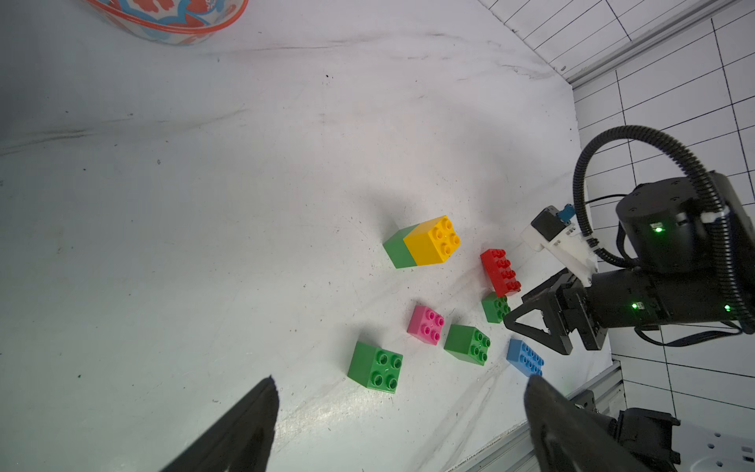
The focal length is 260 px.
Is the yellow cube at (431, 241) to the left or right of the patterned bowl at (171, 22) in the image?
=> right
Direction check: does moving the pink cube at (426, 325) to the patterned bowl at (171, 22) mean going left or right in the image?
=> left
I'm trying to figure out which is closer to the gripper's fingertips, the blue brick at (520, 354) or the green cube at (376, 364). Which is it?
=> the green cube
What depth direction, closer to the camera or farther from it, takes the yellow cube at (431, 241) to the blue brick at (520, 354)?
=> farther
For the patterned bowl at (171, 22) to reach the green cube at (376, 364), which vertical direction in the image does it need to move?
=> down
